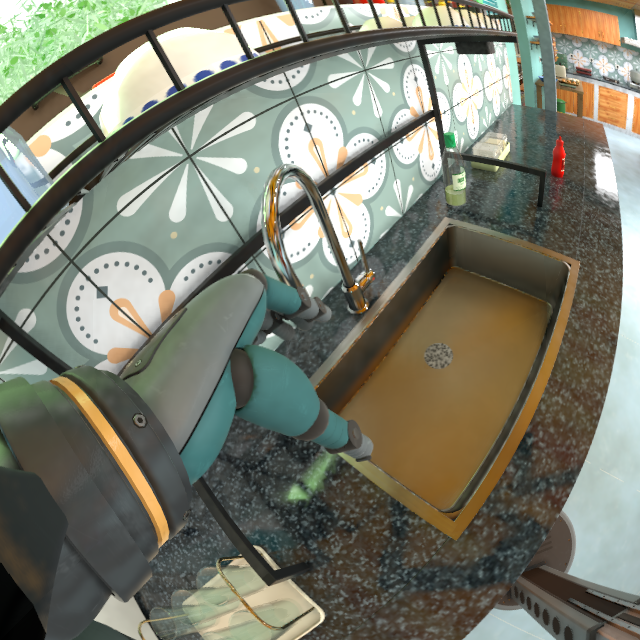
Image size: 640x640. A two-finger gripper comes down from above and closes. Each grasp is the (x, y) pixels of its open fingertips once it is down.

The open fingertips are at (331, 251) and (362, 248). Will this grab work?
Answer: No

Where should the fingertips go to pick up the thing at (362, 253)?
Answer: [[338, 297], [373, 288]]

